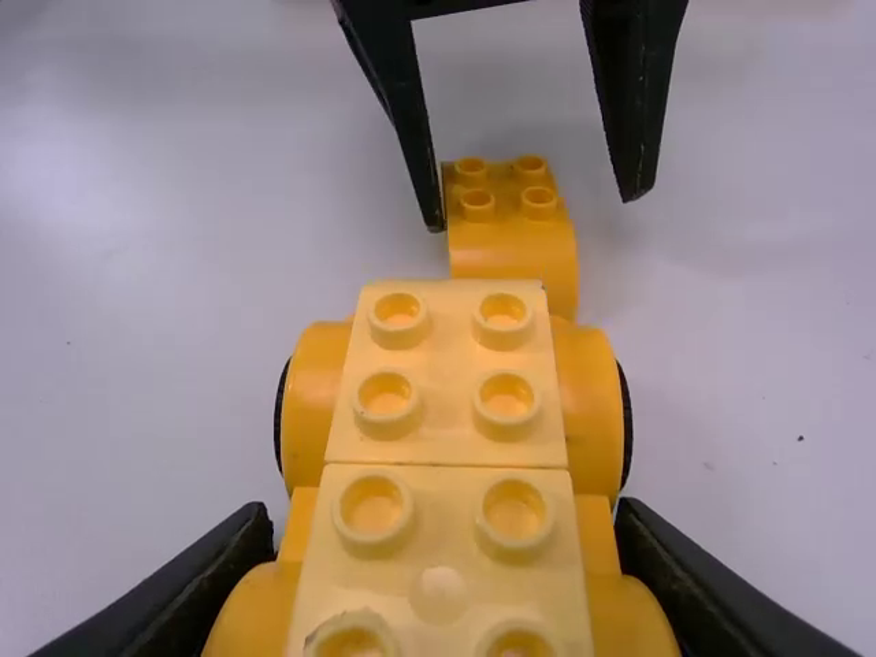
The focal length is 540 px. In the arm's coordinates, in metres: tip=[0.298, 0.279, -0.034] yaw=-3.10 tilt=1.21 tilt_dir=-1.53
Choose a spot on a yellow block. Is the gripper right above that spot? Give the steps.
Yellow block: pixel (509, 226)
Going straight down, the gripper lands at: (443, 531)
Gap right in the image ≈ 0.017 m
Gap up in the image ≈ 0.074 m
Image right, in the arm's axes = (cos(yaw), sin(yaw)) = (cos(-3.10), sin(-3.10)) = (-0.999, -0.042)
Image up, in the arm's axes = (-sin(yaw), cos(yaw)) = (0.042, -0.999)
Move = gap right * image right + gap up * image up = 0.017 * (-0.999, -0.042) + 0.074 * (0.042, -0.999) = (-0.014, -0.075) m
New position = tip + move = (0.298, 0.279) + (-0.014, -0.075) = (0.284, 0.204) m
Length of the move = sqrt((-0.014)^2 + (-0.075)^2) = 0.076 m
Lined up (within 0.02 m)? 0.076 >= 0.02, so no
